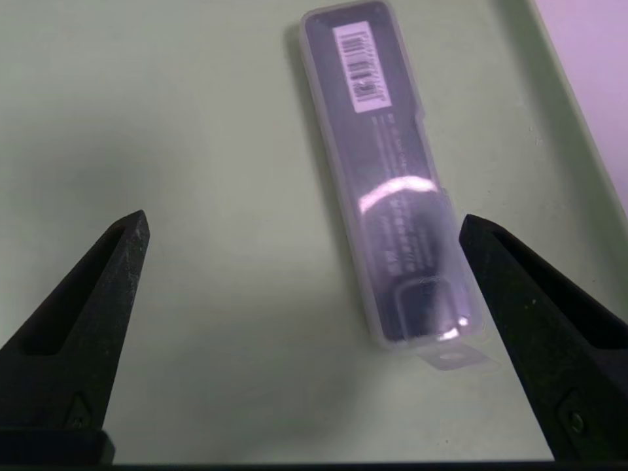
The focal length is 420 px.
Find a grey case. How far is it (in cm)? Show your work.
Pixel: (387, 176)
Edges: (339, 201), (438, 177)
Span in pixels = sqrt((438 - 339)^2 + (201 - 177)^2) = 102 px
Physical span: about 3.5 cm
Distance from the camera = focal length * physical span / span in pixels = 420 * 3.5 / 102 = 14.4 cm
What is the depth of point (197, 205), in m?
0.160
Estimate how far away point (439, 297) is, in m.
0.140
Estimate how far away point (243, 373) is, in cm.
15.1
